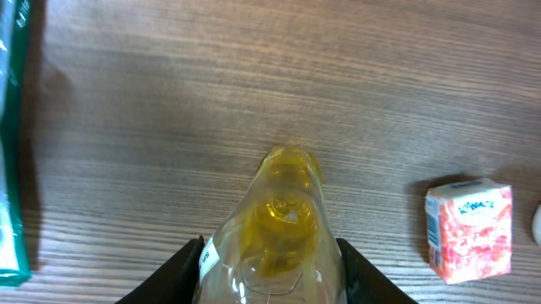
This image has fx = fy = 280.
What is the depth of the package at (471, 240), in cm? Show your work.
Actual size ≈ 7.7 cm
Edge pixels: (467, 181), (475, 279)
Size in the image = sqrt((475 - 467)^2 + (279 - 181)^2) = 98 px
Distance from the camera = focal length * actual size / size in the image = 280 * 7.7 / 98 = 22.0 cm
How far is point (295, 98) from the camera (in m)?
0.202
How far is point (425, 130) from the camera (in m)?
0.214
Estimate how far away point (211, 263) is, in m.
0.075
